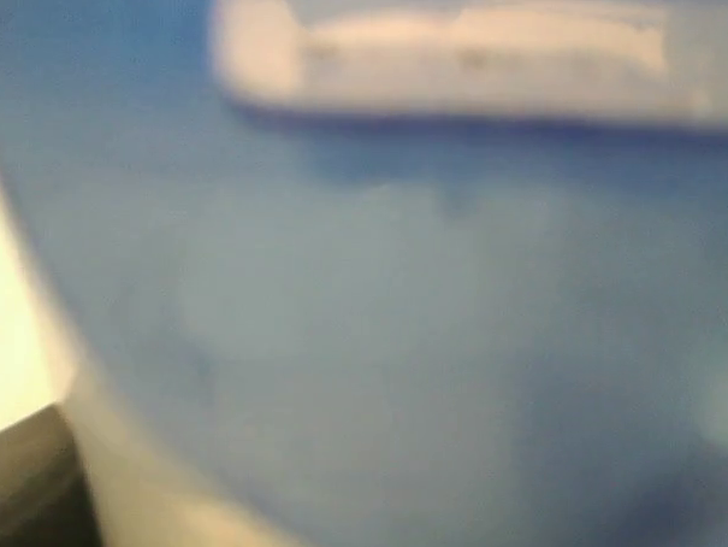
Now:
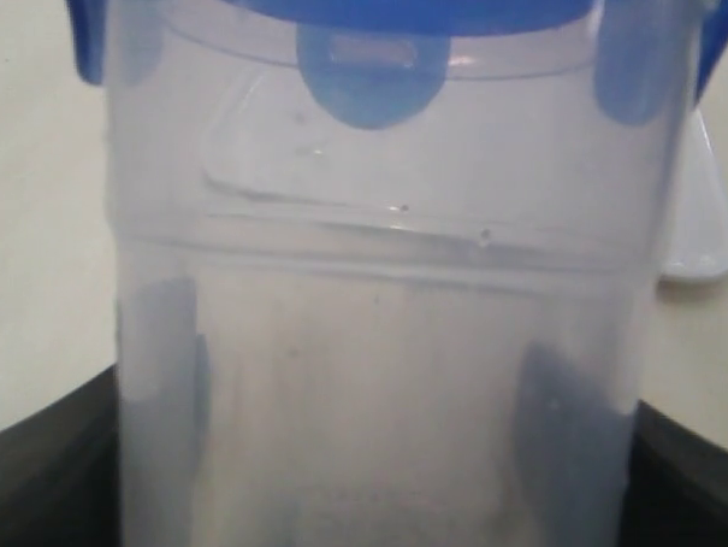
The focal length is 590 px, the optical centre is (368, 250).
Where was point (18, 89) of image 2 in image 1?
out of view
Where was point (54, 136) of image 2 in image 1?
out of view
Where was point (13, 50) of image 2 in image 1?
out of view
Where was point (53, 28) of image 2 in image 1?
out of view
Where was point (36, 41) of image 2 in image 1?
out of view
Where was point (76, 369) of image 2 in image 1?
out of view
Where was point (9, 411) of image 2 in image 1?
out of view
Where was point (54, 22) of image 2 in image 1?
out of view
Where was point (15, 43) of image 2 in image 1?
out of view
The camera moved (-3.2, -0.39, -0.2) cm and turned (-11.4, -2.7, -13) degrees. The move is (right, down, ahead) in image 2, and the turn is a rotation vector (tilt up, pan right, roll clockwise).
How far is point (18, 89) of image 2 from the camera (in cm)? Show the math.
Same point in image 1: out of view, so can't triangulate
Estimated depth: about 32.5 cm
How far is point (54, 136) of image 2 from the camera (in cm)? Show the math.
Same point in image 1: out of view, so can't triangulate
Estimated depth: about 29.5 cm
